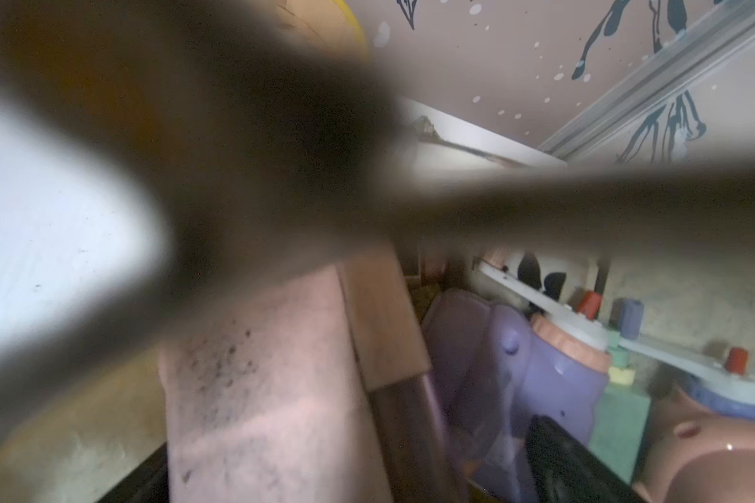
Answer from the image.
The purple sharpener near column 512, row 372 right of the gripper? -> Yes
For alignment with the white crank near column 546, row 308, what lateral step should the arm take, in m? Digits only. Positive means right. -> +0.074
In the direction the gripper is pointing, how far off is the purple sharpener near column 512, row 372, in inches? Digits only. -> 1.1
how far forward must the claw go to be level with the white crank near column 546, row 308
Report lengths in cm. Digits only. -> 5.1
